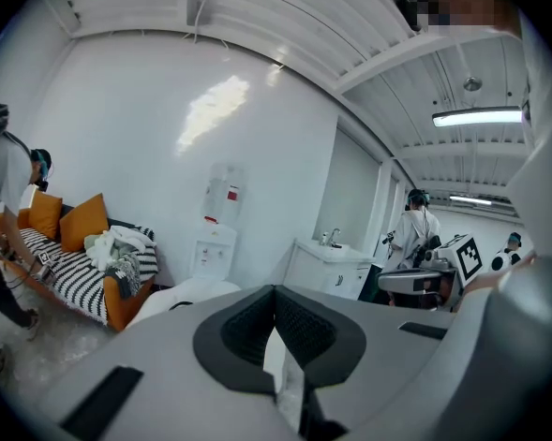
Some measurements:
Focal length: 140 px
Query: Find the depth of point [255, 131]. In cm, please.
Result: About 119.3 cm.
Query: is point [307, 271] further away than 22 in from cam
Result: Yes.
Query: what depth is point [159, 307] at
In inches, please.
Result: About 22.3 in.
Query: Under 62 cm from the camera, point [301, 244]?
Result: No.
